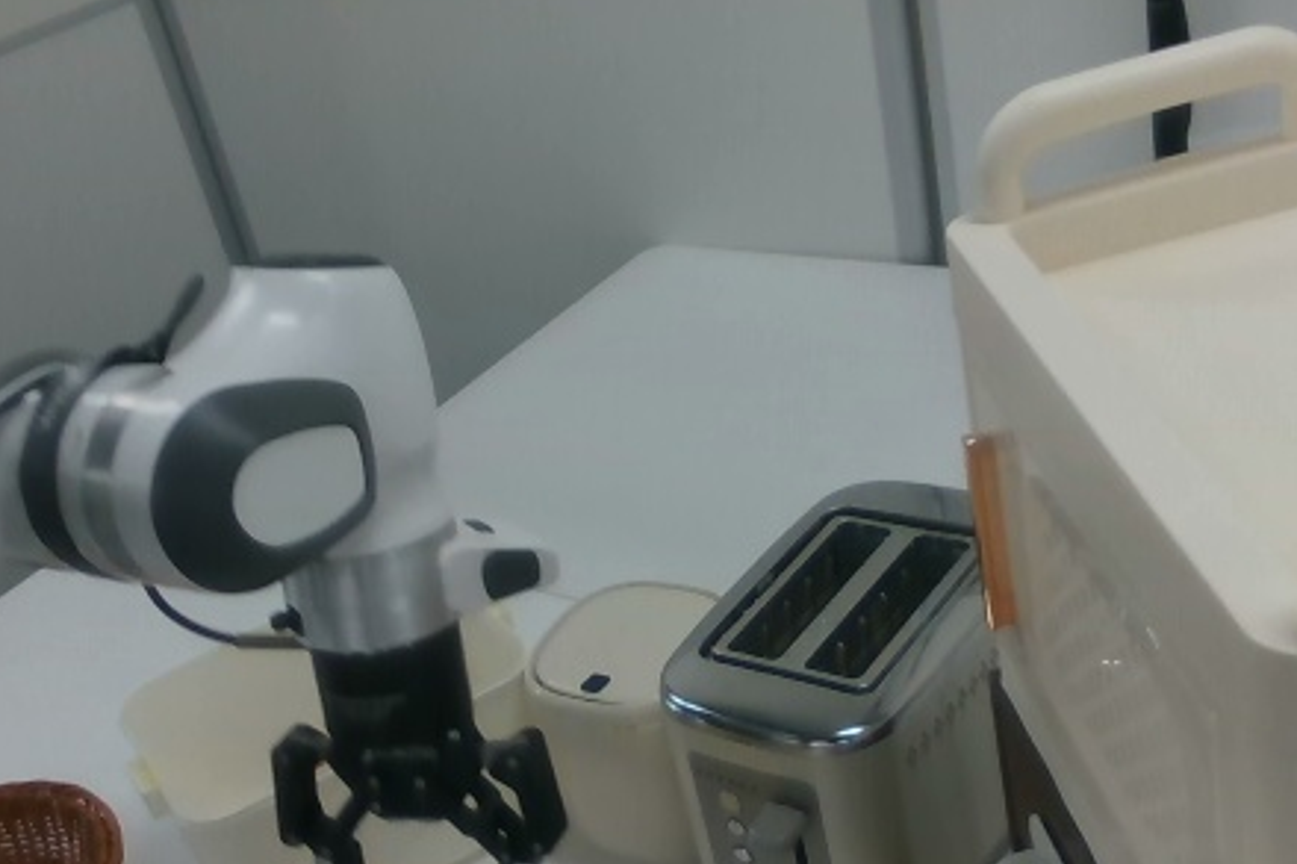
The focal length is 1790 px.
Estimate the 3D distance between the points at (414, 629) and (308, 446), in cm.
12.2
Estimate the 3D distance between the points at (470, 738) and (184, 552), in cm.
20.4
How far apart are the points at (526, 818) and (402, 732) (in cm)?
7.6
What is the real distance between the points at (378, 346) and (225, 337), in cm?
6.8
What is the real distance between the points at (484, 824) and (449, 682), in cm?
7.7
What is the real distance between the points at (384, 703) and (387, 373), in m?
0.159
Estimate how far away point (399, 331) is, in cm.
79.9
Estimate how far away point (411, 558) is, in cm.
82.2
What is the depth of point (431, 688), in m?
0.853
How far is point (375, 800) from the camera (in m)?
0.902
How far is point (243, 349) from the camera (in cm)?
75.4
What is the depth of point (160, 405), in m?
0.732
